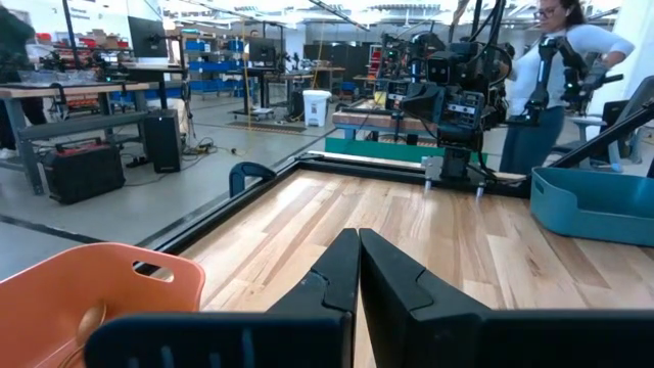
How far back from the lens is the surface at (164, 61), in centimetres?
approximately 392.0 cm

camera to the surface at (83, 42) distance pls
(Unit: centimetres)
approximately 363.2 cm

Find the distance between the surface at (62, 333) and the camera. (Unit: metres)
approximately 0.289 m

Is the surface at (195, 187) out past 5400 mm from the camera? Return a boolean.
false

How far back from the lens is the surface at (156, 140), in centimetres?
approximately 338.9 cm

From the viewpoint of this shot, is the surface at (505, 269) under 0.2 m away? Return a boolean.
false

